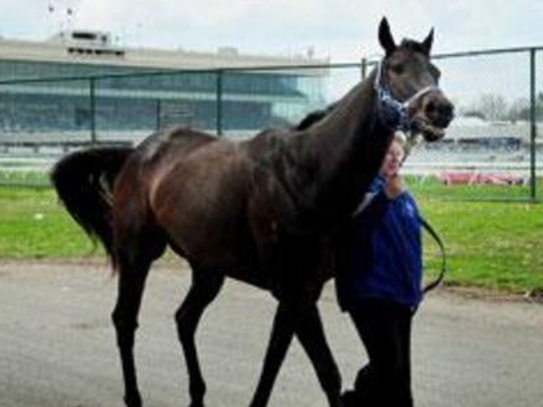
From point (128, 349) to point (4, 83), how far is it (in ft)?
75.2

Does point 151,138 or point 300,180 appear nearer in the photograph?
point 300,180

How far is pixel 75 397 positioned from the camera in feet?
30.3

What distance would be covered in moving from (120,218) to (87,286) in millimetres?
6856

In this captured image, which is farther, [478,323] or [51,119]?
[51,119]

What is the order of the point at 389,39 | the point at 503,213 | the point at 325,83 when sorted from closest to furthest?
1. the point at 389,39
2. the point at 503,213
3. the point at 325,83

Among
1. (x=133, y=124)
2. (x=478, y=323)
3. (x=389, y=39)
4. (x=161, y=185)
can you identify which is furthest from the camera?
(x=133, y=124)

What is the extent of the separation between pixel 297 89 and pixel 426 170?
336 inches

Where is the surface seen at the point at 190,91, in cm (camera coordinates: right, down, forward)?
(-160, -224, 2863)

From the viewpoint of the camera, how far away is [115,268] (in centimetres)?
940

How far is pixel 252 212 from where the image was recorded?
7.65 meters

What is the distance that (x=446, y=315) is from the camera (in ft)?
42.7

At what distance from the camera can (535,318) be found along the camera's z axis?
1277 centimetres

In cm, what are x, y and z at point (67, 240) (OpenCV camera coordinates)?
(-297, 53, 2093)

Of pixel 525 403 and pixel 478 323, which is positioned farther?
pixel 478 323

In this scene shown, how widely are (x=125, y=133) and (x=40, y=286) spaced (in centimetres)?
1496

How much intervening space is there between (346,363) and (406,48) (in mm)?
3898

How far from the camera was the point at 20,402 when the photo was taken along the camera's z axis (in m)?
8.97

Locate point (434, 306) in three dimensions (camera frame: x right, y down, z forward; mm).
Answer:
(1540, 974, 13626)

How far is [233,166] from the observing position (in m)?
7.96

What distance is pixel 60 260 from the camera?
62.0ft

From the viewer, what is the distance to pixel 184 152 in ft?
28.3

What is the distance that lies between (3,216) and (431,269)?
10260 mm
